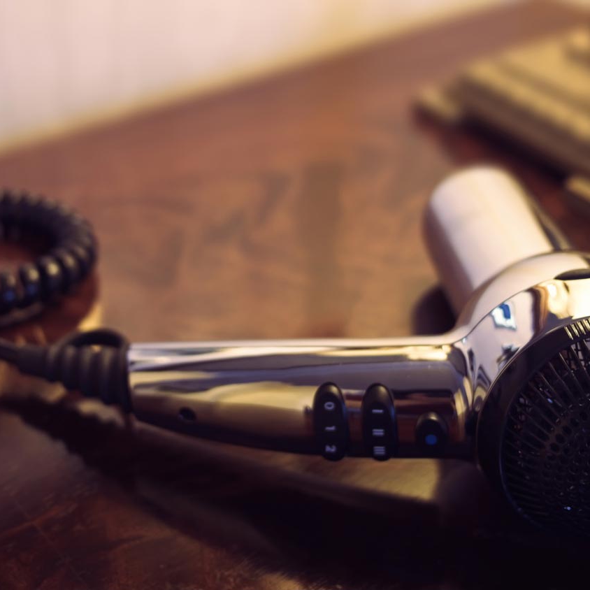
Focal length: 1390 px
Operator: Test: the hair dryer barrel at 483,230 width greater than 0.07m? Format: JSON
Robot: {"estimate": false}
Operator: Along whichever side is longest, how long is the black button at 379,422? (Unit: meters) Format: JSON
Robot: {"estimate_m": 0.026}
Operator: Not the length, the width: how wide is the black button at 379,422? (Unit: meters) Format: JSON
Robot: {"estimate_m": 0.011}
Operator: How far into the scene is the hair dryer barrel at 483,230, counting from the camera? (Unit: meters) Format: JSON
Robot: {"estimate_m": 0.541}
